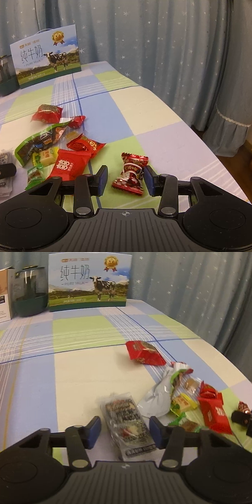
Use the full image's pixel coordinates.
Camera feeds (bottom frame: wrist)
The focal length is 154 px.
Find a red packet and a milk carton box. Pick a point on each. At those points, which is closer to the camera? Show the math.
Red packet: at (143, 352), depth ≈ 24.4 cm
Milk carton box: at (89, 281), depth ≈ 40.9 cm
Depths: 24.4 < 40.9
Closer to the camera: red packet
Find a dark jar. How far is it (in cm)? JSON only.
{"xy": [30, 291], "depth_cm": 34.6}
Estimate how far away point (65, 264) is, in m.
0.342
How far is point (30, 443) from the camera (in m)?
0.074
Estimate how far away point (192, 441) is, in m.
0.088
